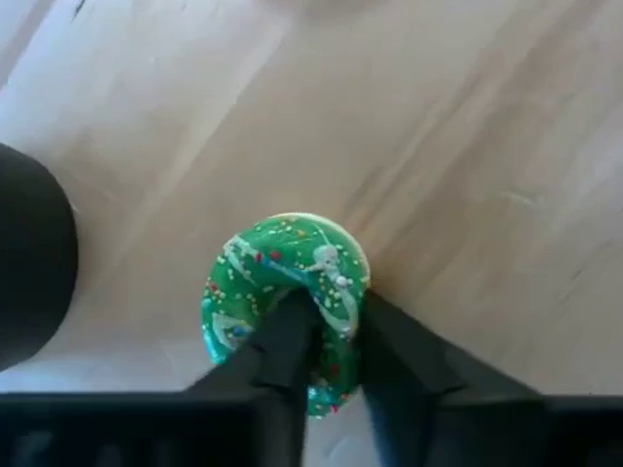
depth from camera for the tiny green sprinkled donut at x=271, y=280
9.7 cm
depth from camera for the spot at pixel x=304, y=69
12.4 cm
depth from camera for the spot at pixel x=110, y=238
13.9 cm
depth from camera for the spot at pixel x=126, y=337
13.4 cm
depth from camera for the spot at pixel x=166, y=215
13.3 cm
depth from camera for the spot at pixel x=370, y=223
11.5 cm
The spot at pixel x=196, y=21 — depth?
13.7 cm
